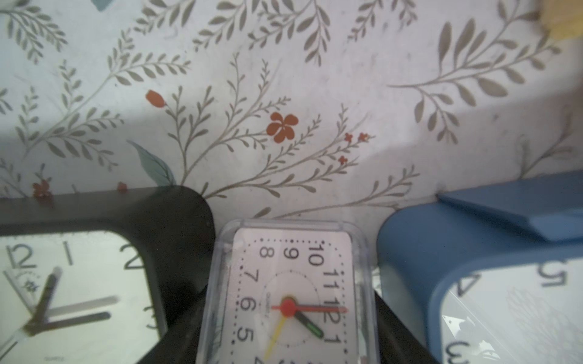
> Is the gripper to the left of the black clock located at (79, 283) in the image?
nope
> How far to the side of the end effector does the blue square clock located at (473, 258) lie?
5.6 cm to the right
